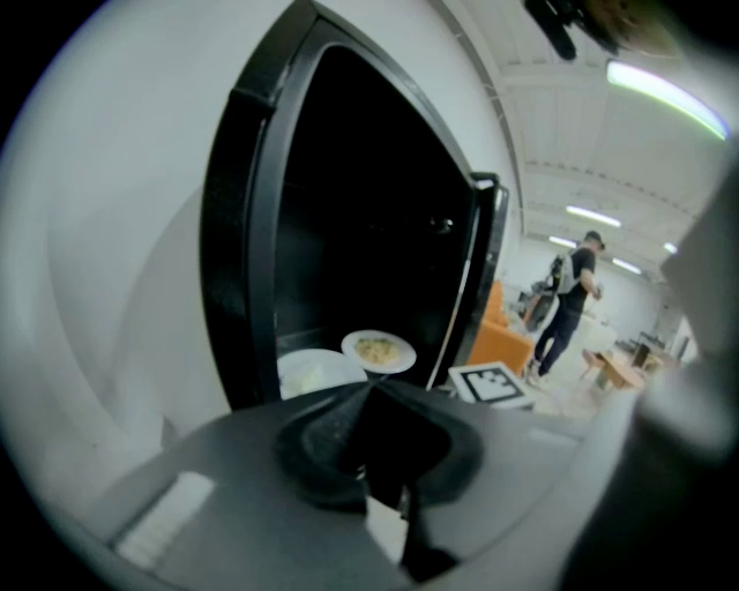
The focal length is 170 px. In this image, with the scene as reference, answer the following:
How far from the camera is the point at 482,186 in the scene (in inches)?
10.73

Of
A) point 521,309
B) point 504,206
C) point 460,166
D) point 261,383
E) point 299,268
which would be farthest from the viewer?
point 521,309

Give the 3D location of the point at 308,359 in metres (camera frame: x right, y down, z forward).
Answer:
(-0.102, 0.105, 0.270)

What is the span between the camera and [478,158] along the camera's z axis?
1001 millimetres

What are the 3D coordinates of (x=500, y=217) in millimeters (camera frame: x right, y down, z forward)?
(241, -146, 263)

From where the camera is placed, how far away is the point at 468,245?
0.971ft

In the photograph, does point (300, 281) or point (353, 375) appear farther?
point (300, 281)

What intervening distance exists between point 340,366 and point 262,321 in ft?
0.744

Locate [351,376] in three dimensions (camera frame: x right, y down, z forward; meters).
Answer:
(-0.031, 0.130, 0.264)

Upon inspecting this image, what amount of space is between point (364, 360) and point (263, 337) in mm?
255

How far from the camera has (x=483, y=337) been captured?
1095mm

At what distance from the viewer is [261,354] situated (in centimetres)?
8.3

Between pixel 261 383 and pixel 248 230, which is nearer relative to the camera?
pixel 248 230

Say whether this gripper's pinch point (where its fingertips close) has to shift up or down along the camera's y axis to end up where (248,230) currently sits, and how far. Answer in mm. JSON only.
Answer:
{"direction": "up", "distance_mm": 83}

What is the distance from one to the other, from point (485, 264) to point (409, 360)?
0.234m

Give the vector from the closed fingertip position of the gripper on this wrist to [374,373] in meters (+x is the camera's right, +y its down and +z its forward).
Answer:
(-0.001, 0.087, 0.190)

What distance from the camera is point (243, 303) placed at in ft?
0.240

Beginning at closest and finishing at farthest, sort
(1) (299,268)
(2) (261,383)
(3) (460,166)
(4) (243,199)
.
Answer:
(4) (243,199)
(2) (261,383)
(3) (460,166)
(1) (299,268)

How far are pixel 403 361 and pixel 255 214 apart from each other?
12.97 inches

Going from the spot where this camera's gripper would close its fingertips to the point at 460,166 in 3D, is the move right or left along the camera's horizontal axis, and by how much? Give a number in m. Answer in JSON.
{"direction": "right", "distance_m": 0.118}

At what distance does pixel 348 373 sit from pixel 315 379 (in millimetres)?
57

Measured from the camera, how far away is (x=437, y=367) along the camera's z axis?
36.9 cm

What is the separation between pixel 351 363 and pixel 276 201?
0.274m

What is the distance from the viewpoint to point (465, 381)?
145 mm

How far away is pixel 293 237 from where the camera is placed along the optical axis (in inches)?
14.63

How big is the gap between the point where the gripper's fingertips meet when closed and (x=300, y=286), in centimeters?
36.9

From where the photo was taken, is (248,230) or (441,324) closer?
(248,230)
